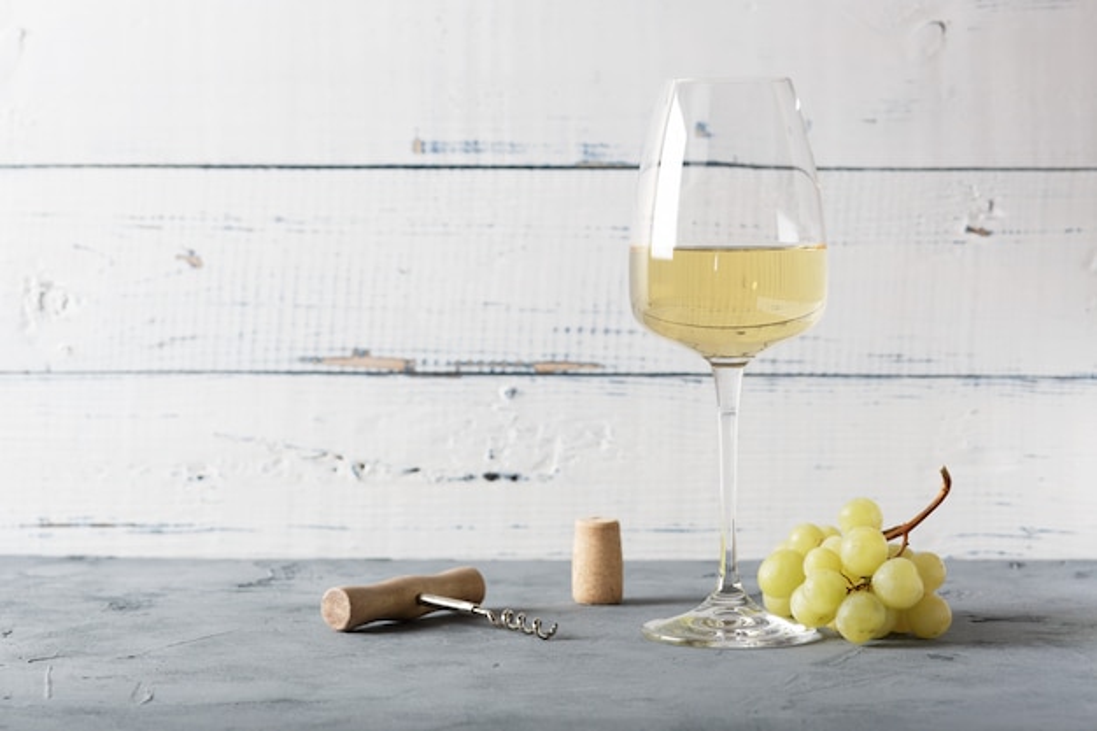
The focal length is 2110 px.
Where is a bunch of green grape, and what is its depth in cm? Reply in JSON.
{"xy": [856, 579], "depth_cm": 88.2}
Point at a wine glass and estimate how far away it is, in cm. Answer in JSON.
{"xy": [729, 279], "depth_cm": 85.0}
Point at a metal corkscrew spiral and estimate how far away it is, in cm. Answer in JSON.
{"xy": [493, 616], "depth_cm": 91.3}
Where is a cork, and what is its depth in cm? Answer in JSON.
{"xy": [596, 561], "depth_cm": 96.2}
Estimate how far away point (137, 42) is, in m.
1.175
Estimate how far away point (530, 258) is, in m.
1.169
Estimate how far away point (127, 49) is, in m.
1.175
